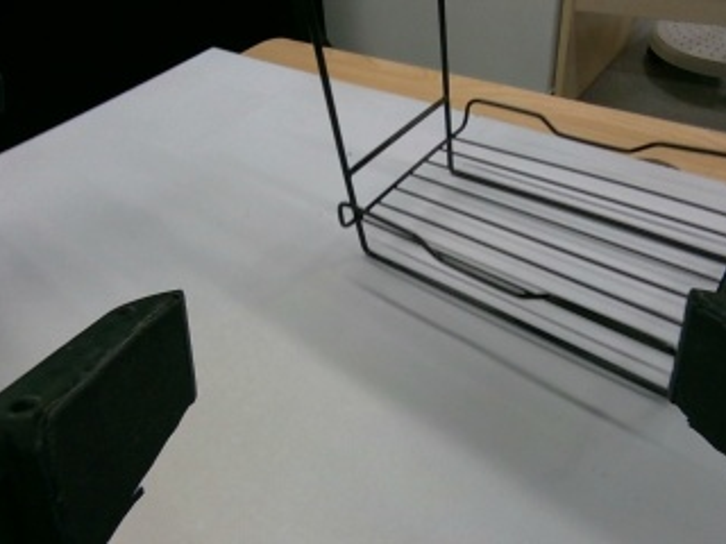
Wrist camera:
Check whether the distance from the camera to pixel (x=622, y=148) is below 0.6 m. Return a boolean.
true

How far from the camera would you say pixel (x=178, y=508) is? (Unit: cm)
Around 23.4 cm.

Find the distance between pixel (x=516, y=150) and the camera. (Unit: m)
Roughly 0.390 m from the viewpoint.

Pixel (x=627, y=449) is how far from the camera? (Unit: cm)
I'd estimate 21.6 cm.

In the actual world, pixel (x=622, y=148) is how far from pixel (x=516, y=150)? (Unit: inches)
It's about 3.6 in.

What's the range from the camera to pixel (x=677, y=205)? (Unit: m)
It's 0.318 m away.

